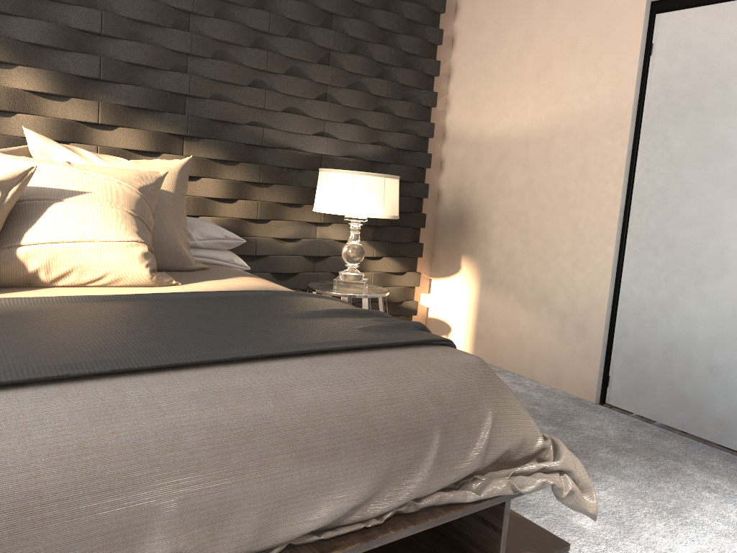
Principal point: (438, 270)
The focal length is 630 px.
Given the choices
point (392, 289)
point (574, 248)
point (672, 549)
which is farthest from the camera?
point (392, 289)

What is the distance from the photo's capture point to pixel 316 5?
3528 mm

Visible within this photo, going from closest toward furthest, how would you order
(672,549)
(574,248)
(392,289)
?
(672,549) → (574,248) → (392,289)

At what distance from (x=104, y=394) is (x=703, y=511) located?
6.54ft

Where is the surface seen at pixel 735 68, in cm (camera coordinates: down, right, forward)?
(-92, 135, 288)

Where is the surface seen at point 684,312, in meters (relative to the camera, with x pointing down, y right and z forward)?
(0.20, 1.20, 3.07)

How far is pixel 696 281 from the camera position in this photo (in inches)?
119

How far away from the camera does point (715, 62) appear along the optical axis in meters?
2.96

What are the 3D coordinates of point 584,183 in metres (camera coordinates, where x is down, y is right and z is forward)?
(-0.47, 0.80, 3.46)

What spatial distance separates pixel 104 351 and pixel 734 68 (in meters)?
2.80

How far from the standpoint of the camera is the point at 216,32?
3.18 meters

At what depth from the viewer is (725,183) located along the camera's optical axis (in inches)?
115

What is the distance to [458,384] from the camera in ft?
5.54

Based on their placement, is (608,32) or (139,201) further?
(608,32)

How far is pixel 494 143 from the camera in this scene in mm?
3980

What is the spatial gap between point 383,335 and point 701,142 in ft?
6.61

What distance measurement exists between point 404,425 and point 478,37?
322 centimetres

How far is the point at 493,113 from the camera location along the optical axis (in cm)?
399

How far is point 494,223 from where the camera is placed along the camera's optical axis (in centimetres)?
398

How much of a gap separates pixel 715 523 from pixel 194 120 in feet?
9.46

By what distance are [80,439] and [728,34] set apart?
9.84 feet

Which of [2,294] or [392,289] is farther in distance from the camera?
[392,289]
